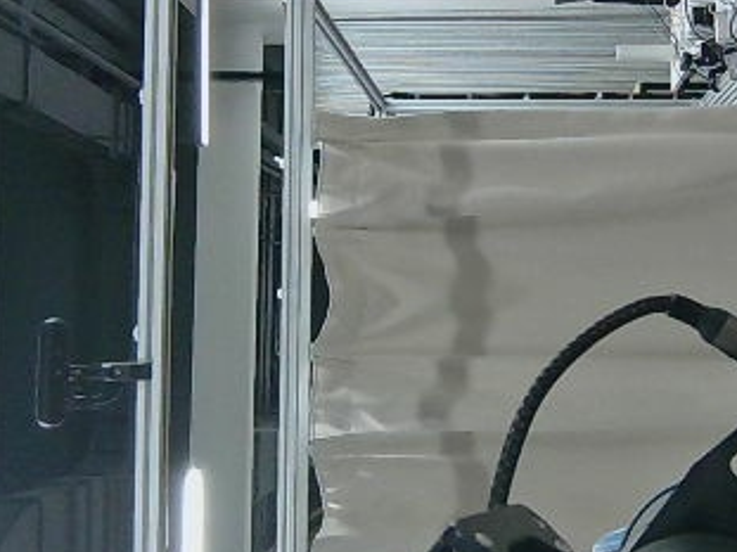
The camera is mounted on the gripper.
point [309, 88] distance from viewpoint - 199.9 centimetres
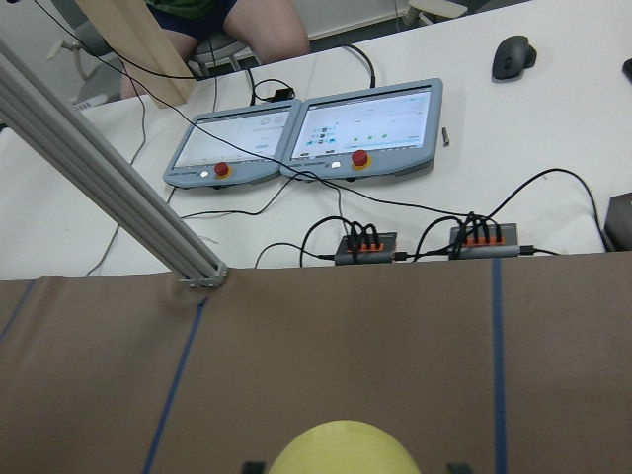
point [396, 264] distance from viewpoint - 58.7 centimetres
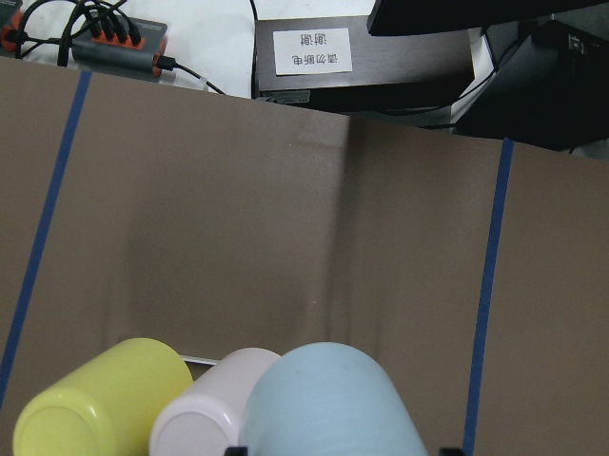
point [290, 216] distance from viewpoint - 39.9 centimetres
